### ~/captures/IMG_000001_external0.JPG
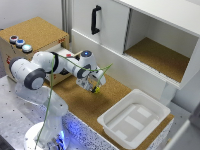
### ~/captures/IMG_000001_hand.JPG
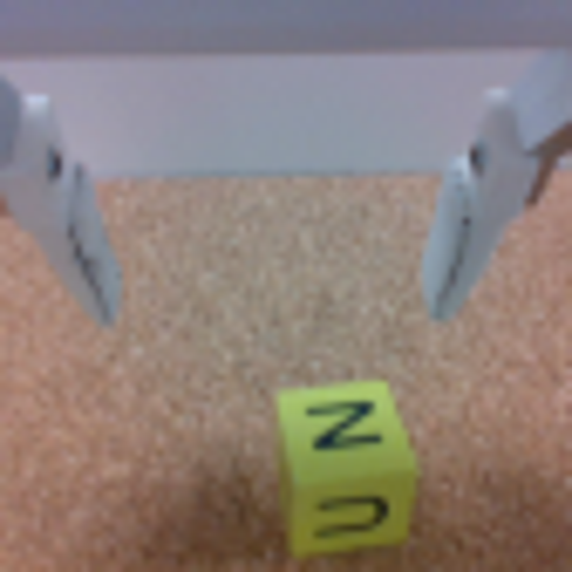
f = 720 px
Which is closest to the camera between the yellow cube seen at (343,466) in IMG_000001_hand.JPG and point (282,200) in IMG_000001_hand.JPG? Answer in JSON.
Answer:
{"result": "yellow cube seen at (343,466) in IMG_000001_hand.JPG"}
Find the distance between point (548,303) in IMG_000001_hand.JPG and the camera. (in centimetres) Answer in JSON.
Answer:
{"result_cm": 30}
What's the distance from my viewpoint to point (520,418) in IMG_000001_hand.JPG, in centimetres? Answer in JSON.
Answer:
{"result_cm": 25}
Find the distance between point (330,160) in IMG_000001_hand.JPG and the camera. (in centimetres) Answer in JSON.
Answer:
{"result_cm": 38}
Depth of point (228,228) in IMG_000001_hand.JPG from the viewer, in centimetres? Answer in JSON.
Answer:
{"result_cm": 34}
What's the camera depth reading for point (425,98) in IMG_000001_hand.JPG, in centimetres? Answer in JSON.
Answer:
{"result_cm": 37}
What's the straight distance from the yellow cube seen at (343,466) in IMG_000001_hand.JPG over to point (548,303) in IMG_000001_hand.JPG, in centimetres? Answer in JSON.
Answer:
{"result_cm": 15}
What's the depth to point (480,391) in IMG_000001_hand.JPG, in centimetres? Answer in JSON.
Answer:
{"result_cm": 26}
